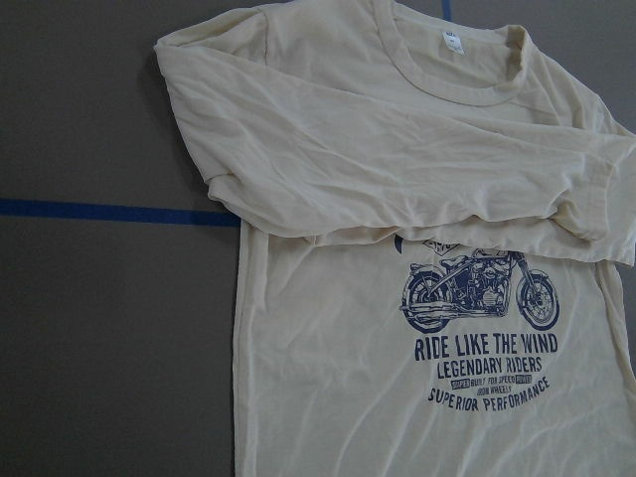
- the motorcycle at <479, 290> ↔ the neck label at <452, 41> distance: 234 millimeters
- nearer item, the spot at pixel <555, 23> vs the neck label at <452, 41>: The neck label at <452, 41>
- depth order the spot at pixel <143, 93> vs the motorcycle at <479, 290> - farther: The motorcycle at <479, 290>
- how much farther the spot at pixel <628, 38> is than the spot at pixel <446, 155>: 170 millimeters
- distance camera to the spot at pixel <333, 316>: 339 millimeters
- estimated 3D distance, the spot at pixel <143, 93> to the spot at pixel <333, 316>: 204 millimeters
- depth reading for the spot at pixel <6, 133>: 276 millimeters
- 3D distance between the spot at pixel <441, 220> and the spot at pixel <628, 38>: 420 millimeters
